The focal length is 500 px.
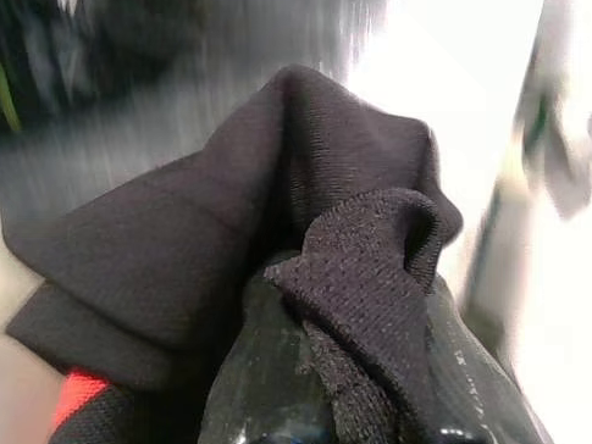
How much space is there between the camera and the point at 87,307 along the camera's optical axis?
2.88 inches

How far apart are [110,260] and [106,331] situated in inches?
0.42

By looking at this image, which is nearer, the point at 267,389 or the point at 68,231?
the point at 267,389

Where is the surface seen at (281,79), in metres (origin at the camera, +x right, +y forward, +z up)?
(-0.003, 0.096, 0.027)

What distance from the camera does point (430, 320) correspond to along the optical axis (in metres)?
0.064

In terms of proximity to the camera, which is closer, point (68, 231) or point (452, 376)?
point (452, 376)

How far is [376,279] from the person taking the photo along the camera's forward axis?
6.1 cm

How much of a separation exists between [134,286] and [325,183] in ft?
0.108

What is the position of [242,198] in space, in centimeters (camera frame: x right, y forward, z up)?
(-0.9, 8.4, 0.4)

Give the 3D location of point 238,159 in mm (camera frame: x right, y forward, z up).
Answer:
(-10, 89, 11)

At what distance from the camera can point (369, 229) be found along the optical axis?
0.218ft

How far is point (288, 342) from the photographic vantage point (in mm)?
61

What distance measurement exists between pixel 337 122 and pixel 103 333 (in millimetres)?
50

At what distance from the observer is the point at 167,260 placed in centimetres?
7.7

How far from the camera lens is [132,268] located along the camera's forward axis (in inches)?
2.96

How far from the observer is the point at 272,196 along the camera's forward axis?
0.281ft

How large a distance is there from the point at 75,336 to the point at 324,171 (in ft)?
0.148

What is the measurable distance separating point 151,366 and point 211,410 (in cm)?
1.6

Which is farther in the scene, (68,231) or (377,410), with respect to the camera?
(68,231)

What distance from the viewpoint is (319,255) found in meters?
0.064

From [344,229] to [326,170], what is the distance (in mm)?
15
